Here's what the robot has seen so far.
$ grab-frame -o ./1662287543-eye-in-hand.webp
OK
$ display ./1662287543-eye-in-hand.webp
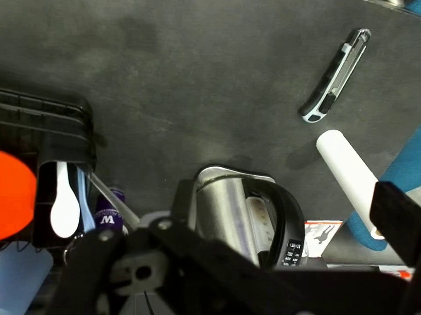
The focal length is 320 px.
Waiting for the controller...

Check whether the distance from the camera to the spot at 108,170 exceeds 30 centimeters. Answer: yes
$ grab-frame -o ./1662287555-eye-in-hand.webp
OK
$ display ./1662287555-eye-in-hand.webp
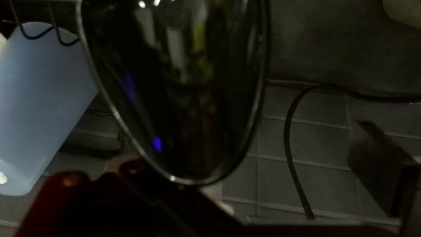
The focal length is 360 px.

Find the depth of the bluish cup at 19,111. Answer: 25.7 centimeters
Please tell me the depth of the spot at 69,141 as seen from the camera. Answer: 34.4 centimeters
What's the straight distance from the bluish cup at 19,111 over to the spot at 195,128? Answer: 21.0 centimeters
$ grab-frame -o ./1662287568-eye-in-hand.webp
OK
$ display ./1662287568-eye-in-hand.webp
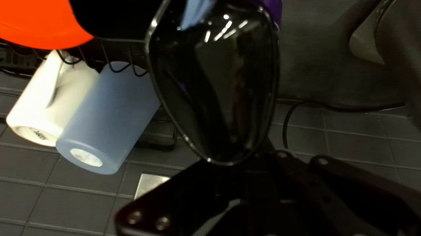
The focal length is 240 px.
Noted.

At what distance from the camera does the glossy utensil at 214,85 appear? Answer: 9.8 centimeters
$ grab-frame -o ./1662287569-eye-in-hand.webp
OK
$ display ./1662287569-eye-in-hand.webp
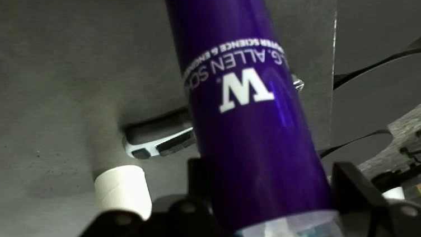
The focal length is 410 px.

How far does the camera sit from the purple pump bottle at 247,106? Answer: 15.2 centimeters
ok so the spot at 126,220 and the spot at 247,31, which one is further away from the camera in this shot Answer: the spot at 247,31
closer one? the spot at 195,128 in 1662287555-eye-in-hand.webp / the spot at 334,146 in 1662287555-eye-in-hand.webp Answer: the spot at 195,128 in 1662287555-eye-in-hand.webp
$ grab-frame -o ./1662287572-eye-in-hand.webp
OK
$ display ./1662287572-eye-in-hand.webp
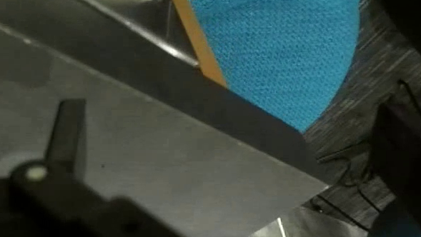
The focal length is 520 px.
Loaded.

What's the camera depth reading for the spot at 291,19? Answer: 85.8 centimeters
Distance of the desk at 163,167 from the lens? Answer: 24.4 centimeters
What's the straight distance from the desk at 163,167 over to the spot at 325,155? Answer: 200.3 centimeters
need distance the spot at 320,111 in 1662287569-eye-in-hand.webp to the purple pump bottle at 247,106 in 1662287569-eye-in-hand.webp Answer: 31.8 centimeters
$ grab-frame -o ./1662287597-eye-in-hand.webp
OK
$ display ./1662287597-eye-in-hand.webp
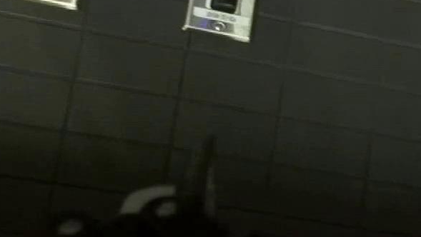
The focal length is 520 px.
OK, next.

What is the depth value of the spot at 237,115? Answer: 51.2 centimeters
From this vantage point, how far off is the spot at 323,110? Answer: 53.0 centimeters
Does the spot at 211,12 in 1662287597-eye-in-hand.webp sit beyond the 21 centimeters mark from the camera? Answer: yes
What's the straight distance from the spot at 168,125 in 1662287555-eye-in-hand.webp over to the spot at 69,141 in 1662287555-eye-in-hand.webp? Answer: 27.7 centimeters
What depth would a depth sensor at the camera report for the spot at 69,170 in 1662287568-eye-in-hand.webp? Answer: 32.6 centimeters
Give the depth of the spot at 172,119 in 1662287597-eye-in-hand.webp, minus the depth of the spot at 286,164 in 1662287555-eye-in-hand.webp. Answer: 13.3 centimeters
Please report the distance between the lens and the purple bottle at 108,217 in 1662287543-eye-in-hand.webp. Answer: 55.7 centimeters
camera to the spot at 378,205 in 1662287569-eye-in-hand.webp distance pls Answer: 12.9 centimeters
